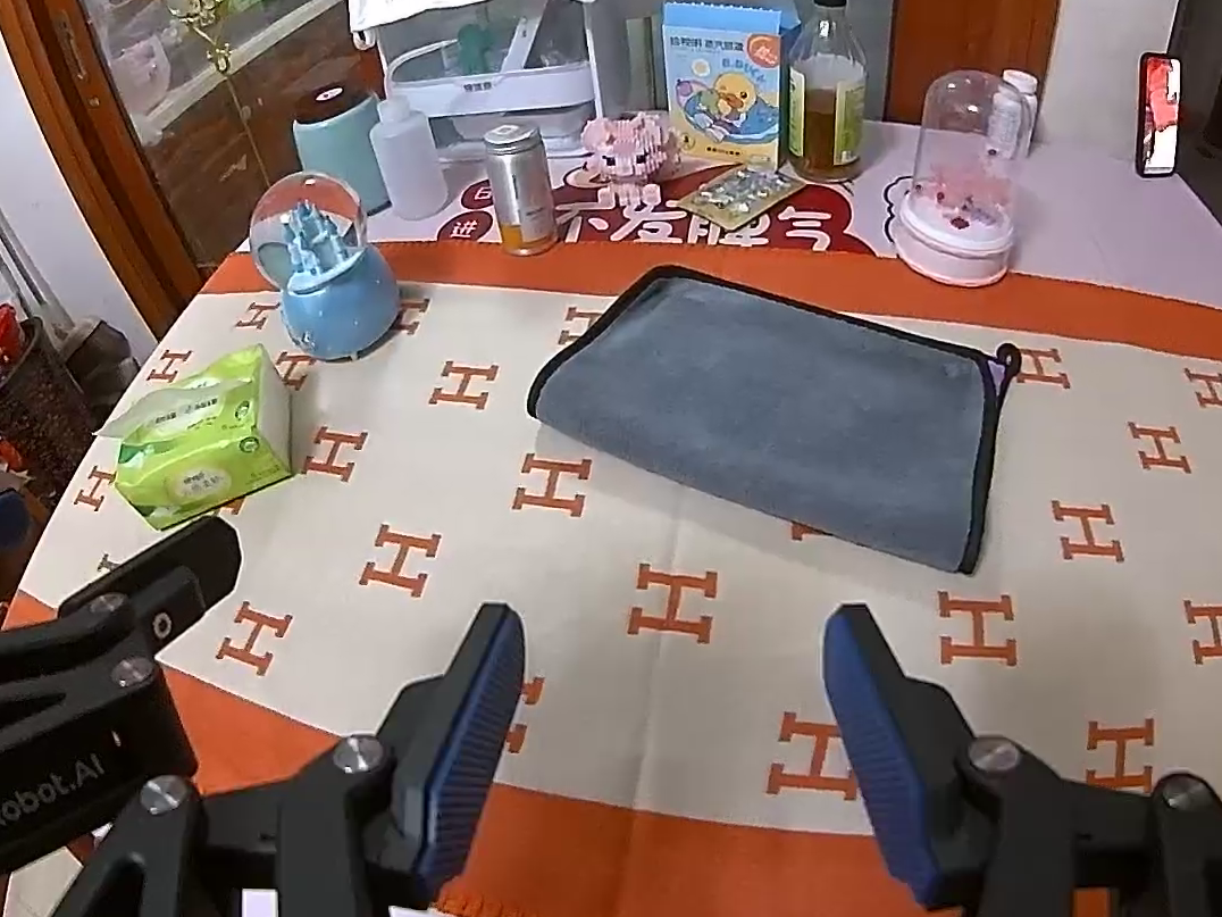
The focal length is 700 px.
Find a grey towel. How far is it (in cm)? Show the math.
Position in the image: (850, 427)
Edge pixels: (552, 359), (992, 460)
Size in pixels = √((992 − 552)² + (460 − 359)²) = 451 px
True size ≈ 30.1 cm
Distance = focal length × true size / size in pixels = 700 × 30.1 / 451 = 46.7 cm
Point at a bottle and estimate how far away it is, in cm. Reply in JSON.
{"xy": [825, 63], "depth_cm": 57.1}
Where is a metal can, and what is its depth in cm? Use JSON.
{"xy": [515, 150], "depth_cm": 53.4}
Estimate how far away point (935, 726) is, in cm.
8.8
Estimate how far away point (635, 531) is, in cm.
41.7
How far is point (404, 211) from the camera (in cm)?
66.7
